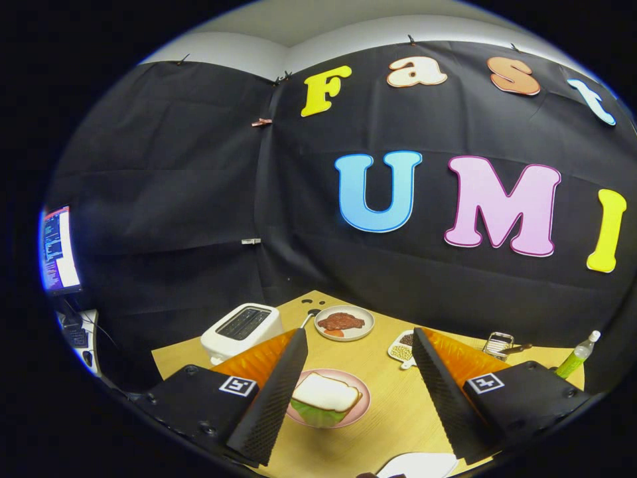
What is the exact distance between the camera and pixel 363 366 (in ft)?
1.546

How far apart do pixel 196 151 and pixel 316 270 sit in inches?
37.00

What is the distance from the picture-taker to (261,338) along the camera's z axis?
0.415 m

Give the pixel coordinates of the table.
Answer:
(396, 411)

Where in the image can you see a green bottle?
[577, 356]

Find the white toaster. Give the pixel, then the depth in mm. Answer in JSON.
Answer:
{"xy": [241, 330], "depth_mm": 429}

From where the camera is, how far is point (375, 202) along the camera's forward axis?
2.345 feet

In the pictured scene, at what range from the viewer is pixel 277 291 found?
3.950ft

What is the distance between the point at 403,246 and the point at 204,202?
36.75 inches

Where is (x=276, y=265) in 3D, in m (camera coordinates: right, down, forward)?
(-0.237, 0.162, 1.184)

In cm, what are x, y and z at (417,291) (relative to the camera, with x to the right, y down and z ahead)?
(33.0, 20.4, 66.4)

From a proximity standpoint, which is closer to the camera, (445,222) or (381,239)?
(445,222)

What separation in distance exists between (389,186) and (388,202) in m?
0.061

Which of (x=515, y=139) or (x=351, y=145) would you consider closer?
(x=515, y=139)

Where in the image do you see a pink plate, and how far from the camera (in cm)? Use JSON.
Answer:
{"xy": [363, 401], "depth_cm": 32.8}

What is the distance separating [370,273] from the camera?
795 millimetres

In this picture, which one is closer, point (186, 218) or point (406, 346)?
point (406, 346)

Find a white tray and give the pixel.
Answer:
(420, 464)

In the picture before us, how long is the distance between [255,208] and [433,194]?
0.900 metres

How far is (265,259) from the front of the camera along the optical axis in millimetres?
1184

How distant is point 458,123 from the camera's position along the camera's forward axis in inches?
17.76

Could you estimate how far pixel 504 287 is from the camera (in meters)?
0.445
